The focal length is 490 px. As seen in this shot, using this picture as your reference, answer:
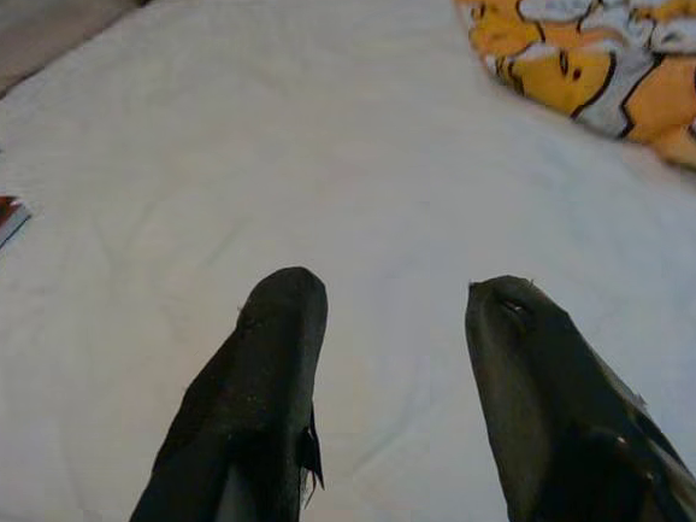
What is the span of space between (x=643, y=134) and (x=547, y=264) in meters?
0.179

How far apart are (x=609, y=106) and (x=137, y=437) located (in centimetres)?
47.6

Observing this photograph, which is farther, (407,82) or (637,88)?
(407,82)

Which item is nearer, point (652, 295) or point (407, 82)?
point (652, 295)

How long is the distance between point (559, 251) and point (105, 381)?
335 millimetres

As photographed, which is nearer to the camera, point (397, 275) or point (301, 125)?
point (397, 275)

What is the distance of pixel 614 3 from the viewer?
666 millimetres

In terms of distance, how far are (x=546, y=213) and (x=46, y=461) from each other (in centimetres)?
39.3

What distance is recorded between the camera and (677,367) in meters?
0.277

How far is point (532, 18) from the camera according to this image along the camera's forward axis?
673 millimetres

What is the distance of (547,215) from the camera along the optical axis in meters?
0.382

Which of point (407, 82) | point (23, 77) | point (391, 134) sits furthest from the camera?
point (23, 77)

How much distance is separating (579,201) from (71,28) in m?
1.026

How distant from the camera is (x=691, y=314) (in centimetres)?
29.8

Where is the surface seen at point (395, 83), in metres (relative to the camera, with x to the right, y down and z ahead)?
(0.059, -0.219, 0.602)

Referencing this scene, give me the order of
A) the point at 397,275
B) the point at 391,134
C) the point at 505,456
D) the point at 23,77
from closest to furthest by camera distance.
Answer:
the point at 505,456
the point at 397,275
the point at 391,134
the point at 23,77

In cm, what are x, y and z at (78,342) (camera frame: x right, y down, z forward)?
(-20.1, 6.1, 36.5)

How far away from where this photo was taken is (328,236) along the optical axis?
1.328 ft

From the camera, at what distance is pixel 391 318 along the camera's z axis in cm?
33.4

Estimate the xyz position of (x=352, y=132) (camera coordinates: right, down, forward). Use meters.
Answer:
(0.004, -0.140, 0.529)

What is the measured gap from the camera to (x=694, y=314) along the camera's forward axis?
29.8cm

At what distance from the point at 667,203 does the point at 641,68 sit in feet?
0.512

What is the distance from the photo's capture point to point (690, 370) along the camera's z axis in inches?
10.79
